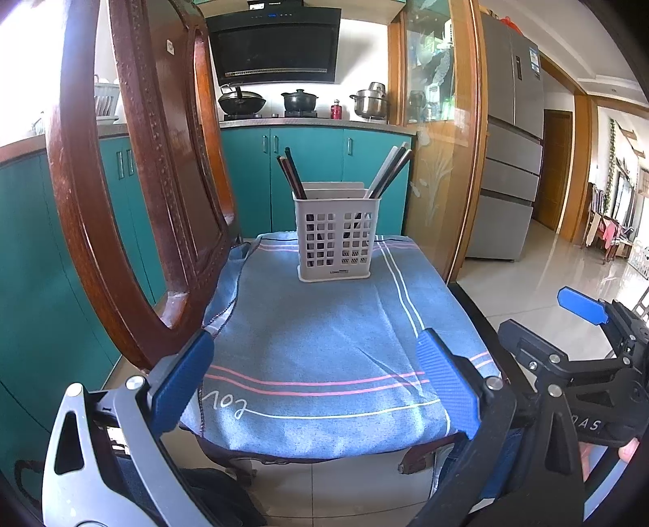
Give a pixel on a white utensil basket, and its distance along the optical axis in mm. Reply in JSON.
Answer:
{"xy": [336, 237], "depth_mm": 416}

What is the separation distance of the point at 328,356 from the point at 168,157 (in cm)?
30.8

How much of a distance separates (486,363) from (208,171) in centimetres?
50.0

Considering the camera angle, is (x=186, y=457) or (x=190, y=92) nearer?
(x=190, y=92)

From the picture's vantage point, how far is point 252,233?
5.117 feet

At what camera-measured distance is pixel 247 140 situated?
1.28 meters

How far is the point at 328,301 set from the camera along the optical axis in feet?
1.31

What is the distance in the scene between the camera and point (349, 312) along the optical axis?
0.37m

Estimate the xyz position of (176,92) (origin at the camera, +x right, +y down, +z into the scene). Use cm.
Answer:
(-18.9, -23.2, 24.4)

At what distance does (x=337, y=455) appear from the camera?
188mm

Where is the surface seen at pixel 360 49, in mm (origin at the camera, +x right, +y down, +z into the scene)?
(370, -1678, 1409)

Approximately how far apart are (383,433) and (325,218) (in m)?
0.32

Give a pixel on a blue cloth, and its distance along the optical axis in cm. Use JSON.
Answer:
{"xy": [325, 345], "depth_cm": 31.4}

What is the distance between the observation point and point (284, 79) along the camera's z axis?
1.48m

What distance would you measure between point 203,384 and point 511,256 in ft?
6.82

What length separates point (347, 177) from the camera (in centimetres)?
140.7

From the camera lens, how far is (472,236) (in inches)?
55.68

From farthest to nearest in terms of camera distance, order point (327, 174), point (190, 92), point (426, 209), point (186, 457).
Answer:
point (327, 174) → point (426, 209) → point (186, 457) → point (190, 92)

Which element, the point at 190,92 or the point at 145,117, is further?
the point at 190,92
